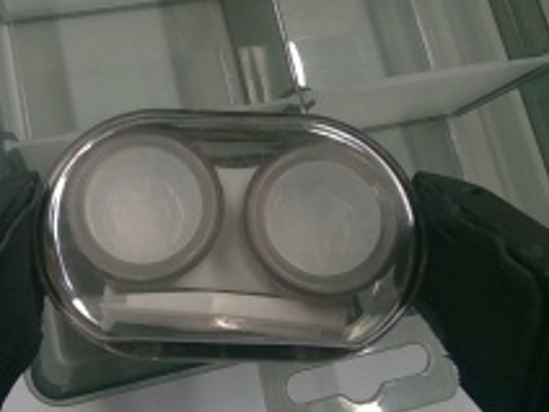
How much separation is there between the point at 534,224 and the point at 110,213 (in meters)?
0.057

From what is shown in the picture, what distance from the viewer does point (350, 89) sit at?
12.7 cm

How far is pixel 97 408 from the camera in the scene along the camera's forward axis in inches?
5.45

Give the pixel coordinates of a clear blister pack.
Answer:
[229,231]

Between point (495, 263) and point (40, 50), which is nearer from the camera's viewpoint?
point (495, 263)

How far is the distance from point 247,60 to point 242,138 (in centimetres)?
8.0

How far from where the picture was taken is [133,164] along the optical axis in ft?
0.255

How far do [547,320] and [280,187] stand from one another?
3.5cm

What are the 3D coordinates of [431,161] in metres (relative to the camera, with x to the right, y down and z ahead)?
(0.045, -0.013, 0.176)

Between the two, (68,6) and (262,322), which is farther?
(68,6)

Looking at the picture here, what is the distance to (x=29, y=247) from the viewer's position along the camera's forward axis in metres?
0.077

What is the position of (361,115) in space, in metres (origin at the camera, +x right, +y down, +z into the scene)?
(0.022, -0.024, 0.151)

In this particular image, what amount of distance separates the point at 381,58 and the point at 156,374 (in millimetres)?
118

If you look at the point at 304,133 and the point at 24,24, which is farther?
the point at 24,24

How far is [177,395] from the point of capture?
145 mm

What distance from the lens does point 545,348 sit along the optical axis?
0.233ft

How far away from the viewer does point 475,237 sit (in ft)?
0.262

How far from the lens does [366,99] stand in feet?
0.454
